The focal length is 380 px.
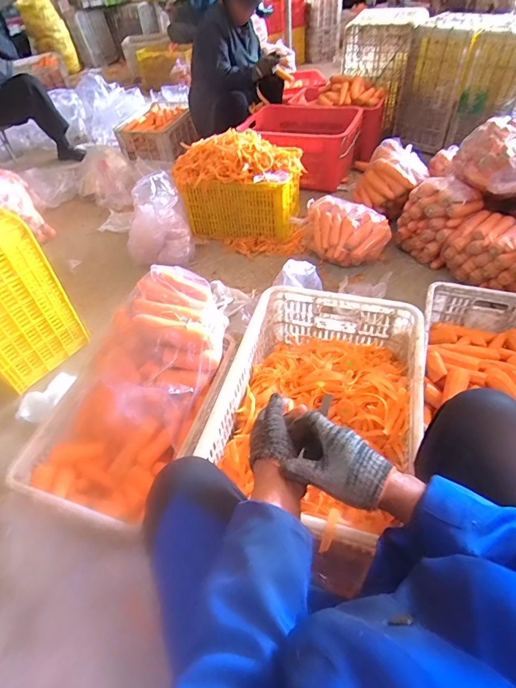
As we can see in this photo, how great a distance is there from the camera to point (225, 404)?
0.874 metres

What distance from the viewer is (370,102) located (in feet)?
7.589

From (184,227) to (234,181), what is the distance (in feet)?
0.971

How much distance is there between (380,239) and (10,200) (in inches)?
66.39

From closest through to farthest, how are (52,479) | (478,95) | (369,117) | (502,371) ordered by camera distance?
(52,479)
(502,371)
(478,95)
(369,117)

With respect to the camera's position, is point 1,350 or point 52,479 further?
point 1,350

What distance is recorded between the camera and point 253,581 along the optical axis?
0.363 meters

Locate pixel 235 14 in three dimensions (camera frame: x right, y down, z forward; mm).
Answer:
(-126, -1830, 2111)

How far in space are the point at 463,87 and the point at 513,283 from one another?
154.0 centimetres

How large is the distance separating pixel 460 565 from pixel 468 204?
1.585 metres

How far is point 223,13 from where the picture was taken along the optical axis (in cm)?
208.1

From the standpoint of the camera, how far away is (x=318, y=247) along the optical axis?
166.6 cm

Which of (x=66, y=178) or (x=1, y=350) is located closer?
(x=1, y=350)

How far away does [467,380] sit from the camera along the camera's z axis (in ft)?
3.192

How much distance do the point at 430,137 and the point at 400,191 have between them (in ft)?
3.480

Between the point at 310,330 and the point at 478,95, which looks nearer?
the point at 310,330

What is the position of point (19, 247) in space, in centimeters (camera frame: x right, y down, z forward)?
(-69.1, -27.9, 109.6)

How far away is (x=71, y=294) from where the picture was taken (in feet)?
5.771

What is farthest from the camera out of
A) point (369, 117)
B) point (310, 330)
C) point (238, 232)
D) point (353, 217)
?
point (369, 117)

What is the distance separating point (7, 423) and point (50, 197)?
1527 mm

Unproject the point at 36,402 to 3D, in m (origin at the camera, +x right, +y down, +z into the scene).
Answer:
(-0.718, 0.189, 1.228)

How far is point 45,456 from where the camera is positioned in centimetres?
86.2

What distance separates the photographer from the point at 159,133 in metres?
2.314
